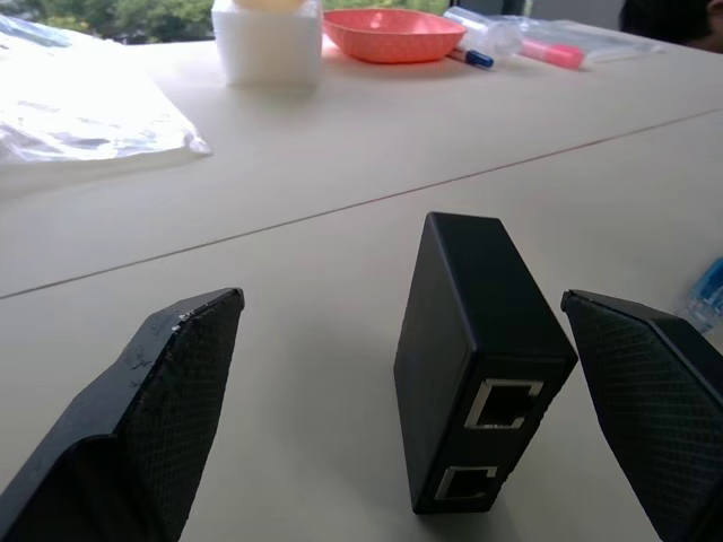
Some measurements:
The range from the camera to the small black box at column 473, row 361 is 8.2 cm.
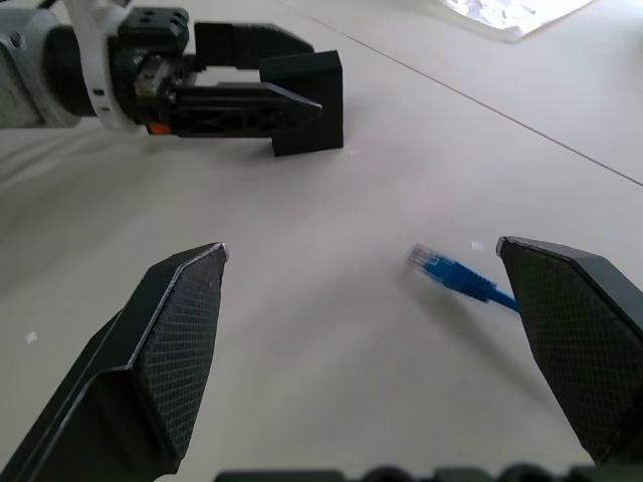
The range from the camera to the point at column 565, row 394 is 7.4 cm.
